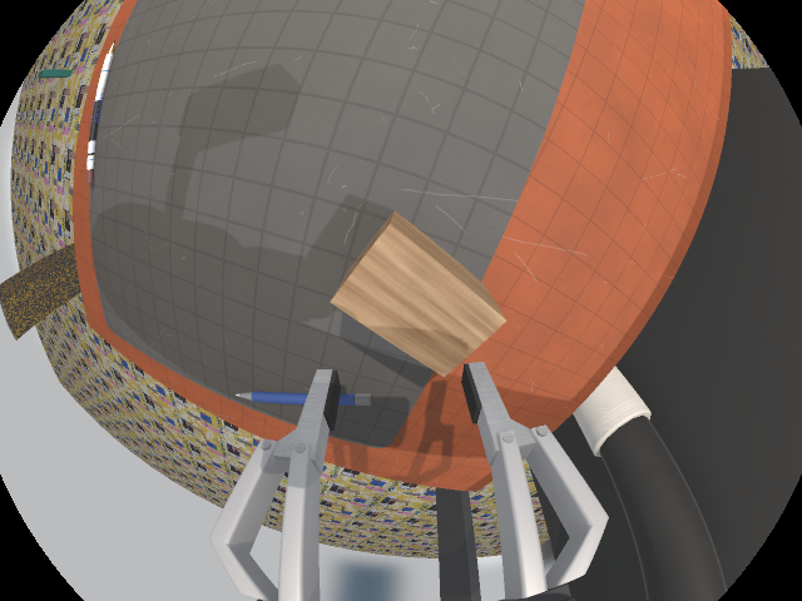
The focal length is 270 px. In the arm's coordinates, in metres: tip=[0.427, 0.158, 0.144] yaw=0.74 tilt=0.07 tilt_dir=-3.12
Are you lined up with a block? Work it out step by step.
Block: at (419, 297)
Spot straight below the gripper: (402, 324)
Error right in the image ≈ 0.009 m
Error up in the image ≈ 0.041 m
Image right, in the arm's axes = (cos(yaw), sin(yaw)) = (cos(0.74), sin(0.74)) = (0.738, 0.674)
Image up, in the arm's axes = (-sin(yaw), cos(yaw)) = (-0.674, 0.738)
Move = error right × image right + error up × image up = 0.009 × (0.738, 0.674) + 0.041 × (-0.674, 0.738) = (-0.021, 0.036) m
Goal = tip + move = (0.427, 0.158) + (-0.021, 0.036) = (0.406, 0.194) m
Length of the move = √((-0.021)² + 0.036²) = 0.042 m
Lined up (within 0.02 m)? 0.042 ≥ 0.02, so no
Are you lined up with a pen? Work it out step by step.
Pen: at (301, 397)
Spot straight below the gripper: (402, 324)
Error right in the image ≈ -0.086 m
Error up in the image ≈ -0.066 m
Image right, in the arm's axes = (cos(yaw), sin(yaw)) = (cos(0.74), sin(0.74)) = (0.738, 0.674)
Image up, in the arm's axes = (-sin(yaw), cos(yaw)) = (-0.674, 0.738)
Move = error right × image right + error up × image up = -0.086 × (0.738, 0.674) + (-0.066) × (-0.674, 0.738) = (-0.019, -0.107) m
Goal = tip + move = (0.427, 0.158) + (-0.019, -0.107) = (0.408, 0.051) m
Length of the move = √((-0.019)² + (-0.107)²) = 0.109 m
Lined up (within 0.02 m)? 0.109 ≥ 0.02, so no
